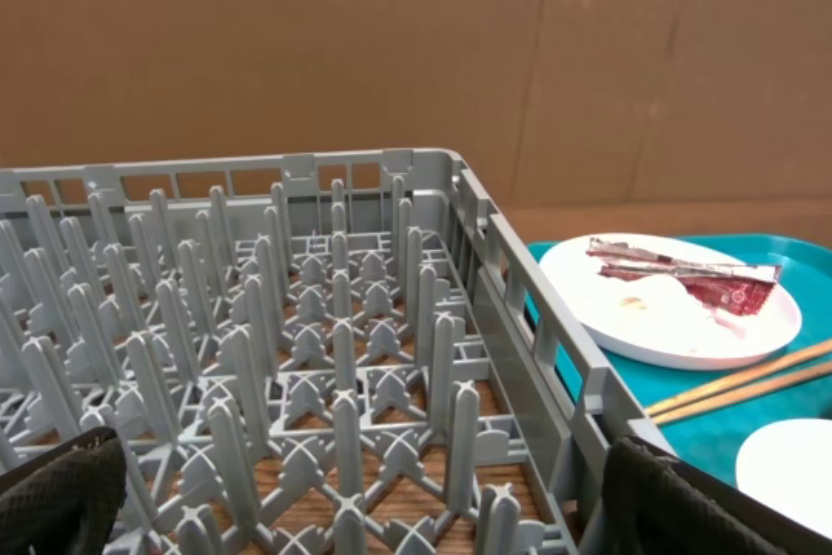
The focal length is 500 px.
Which half, top or bottom, does the white plate seen at (681, 349) occupy after the frame is given a three-quarter turn anticlockwise?
A. top
B. bottom
B.
Turning the picture 90 degrees clockwise into portrait, which half would hold the white plate seen at (681, 349), the bottom or top?
A. top
B. bottom
B.
